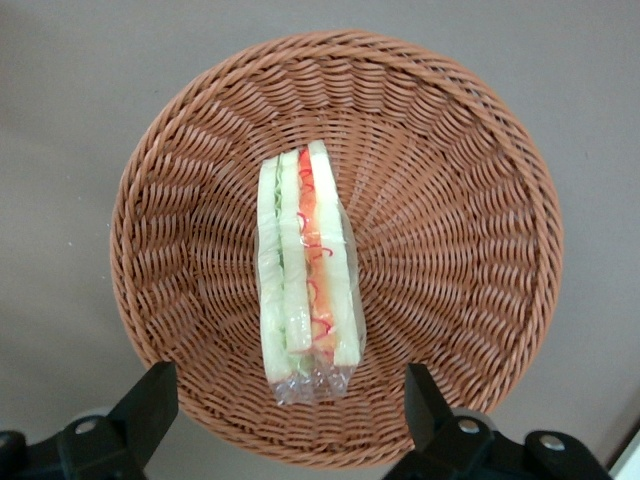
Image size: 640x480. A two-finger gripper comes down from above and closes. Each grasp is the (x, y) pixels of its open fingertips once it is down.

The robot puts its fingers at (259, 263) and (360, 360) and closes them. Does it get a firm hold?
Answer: No

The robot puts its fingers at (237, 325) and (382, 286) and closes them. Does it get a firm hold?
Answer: Yes

